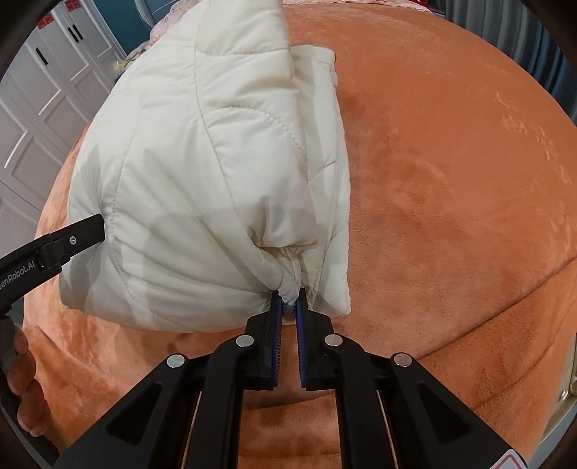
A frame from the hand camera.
Q1. Please determine how far apart the spot at <376, 261> and the orange cover near <450, 180> are. A rough figure will do.
A1. around 10 centimeters

Q2. How long would a straight line from the garment near <202, 180> to the spot at <221, 356> be? A rough figure will do.
A2. around 7 centimeters

Q3. How much distance separates the camera from the garment near <202, 180>? A rough figure will do.
A3. around 8 centimeters

